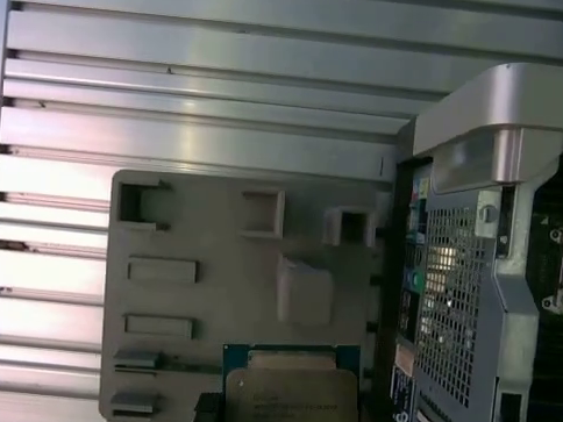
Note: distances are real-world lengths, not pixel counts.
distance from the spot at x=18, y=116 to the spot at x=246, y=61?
Straight line: 19.5cm.
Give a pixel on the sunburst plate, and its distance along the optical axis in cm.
I can't spot any sunburst plate.
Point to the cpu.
x=292, y=419
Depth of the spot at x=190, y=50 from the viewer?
Depth: 38.5cm.
